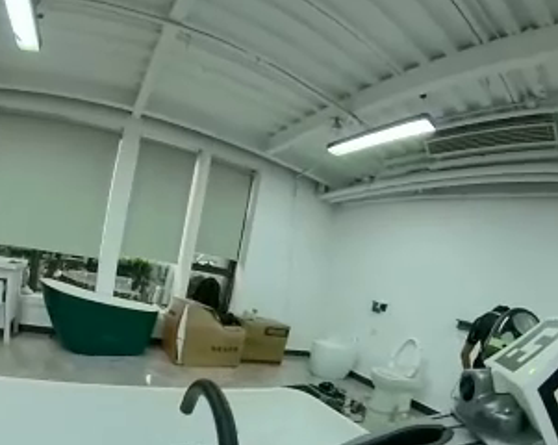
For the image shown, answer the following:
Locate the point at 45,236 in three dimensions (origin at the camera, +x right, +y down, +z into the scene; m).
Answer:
(-2.479, -0.016, 2.403)

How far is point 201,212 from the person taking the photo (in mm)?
3454

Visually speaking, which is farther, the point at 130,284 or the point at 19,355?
the point at 130,284

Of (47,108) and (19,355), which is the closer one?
(19,355)

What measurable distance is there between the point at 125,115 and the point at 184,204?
49.91 inches

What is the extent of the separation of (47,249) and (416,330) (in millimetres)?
4308

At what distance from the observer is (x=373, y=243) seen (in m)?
3.992

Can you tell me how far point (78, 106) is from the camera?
2.685m

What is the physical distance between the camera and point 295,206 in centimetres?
423.0

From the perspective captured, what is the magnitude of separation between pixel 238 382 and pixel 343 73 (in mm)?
2894

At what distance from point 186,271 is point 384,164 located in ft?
9.435

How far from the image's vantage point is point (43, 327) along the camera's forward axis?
2113mm

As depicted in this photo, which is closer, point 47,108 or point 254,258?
point 47,108

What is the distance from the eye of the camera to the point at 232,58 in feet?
7.893

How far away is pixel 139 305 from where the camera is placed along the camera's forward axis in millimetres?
2578

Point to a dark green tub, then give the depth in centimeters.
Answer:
(97,316), 198.7 centimeters

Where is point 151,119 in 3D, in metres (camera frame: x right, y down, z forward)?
(-1.407, -1.291, 3.165)

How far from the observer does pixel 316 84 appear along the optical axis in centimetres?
269.2
